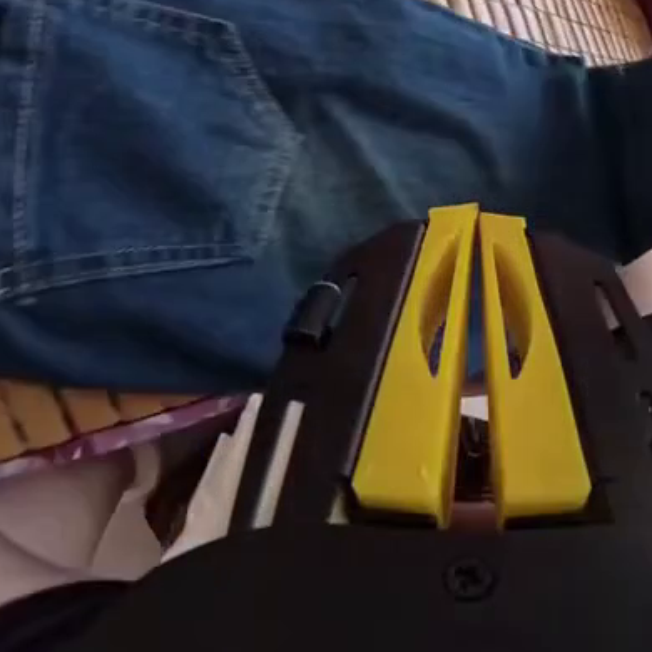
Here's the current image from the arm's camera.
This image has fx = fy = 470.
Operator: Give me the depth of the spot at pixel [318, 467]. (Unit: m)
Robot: Approximately 0.074 m
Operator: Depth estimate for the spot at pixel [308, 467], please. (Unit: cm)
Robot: Approximately 7.4 cm
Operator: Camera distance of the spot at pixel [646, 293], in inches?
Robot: Approximately 16.3 in
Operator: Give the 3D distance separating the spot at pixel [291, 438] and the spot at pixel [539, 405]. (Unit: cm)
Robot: Approximately 4.0 cm
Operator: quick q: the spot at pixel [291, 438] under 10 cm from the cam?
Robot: Yes
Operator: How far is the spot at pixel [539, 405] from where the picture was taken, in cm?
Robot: Approximately 7.2 cm
